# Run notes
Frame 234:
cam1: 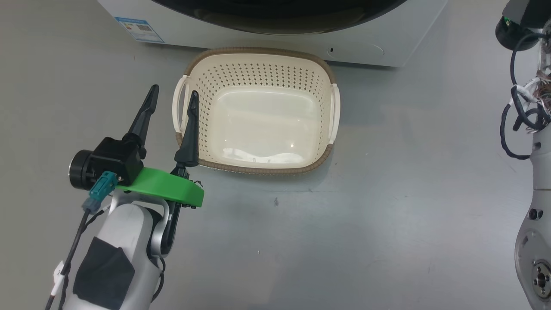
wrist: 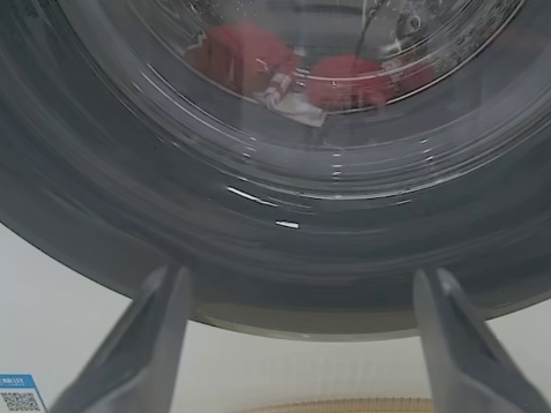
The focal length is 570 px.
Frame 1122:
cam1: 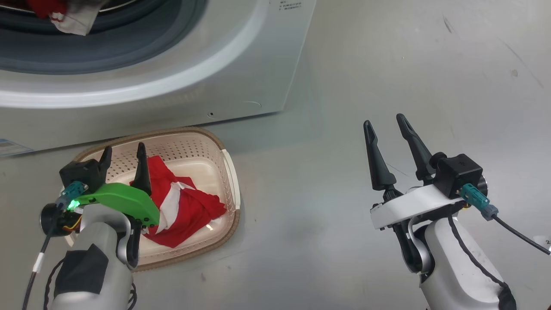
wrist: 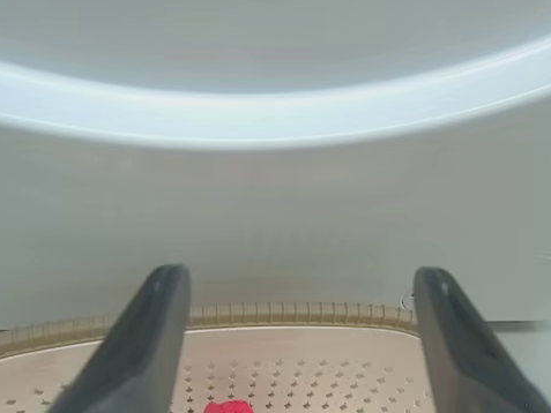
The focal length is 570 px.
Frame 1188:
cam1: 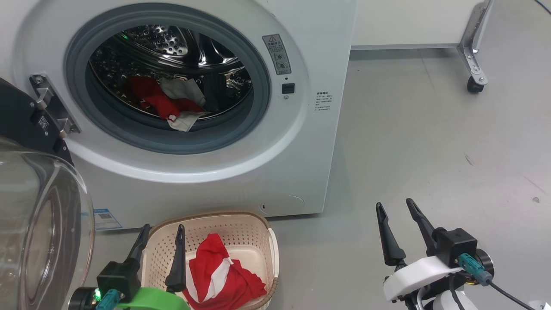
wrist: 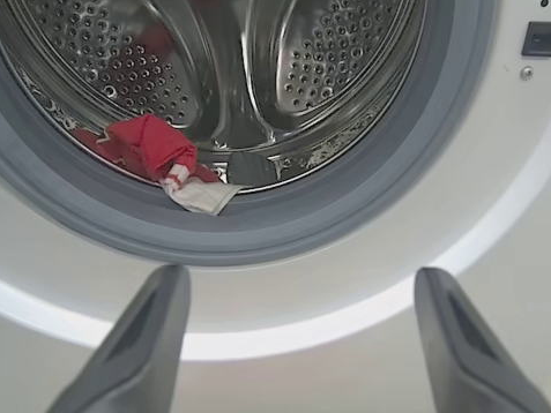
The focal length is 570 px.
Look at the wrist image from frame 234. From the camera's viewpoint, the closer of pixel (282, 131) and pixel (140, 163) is pixel (140, 163).
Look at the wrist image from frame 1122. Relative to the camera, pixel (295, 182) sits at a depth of 20.8 cm.
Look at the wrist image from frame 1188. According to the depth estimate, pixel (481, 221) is 36.7 cm from the camera.
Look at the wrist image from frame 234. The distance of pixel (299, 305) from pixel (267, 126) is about 10.9 cm.
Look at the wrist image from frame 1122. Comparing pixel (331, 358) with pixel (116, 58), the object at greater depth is pixel (331, 358).
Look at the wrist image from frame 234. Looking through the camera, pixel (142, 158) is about 28.2 cm away.
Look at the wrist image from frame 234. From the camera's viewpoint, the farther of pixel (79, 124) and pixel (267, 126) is pixel (267, 126).
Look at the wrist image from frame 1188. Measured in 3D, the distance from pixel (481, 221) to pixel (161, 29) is 40.9 cm.
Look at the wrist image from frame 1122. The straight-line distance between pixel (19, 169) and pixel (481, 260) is 21.6 cm.
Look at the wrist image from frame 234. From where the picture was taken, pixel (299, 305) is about 31.2 cm away.
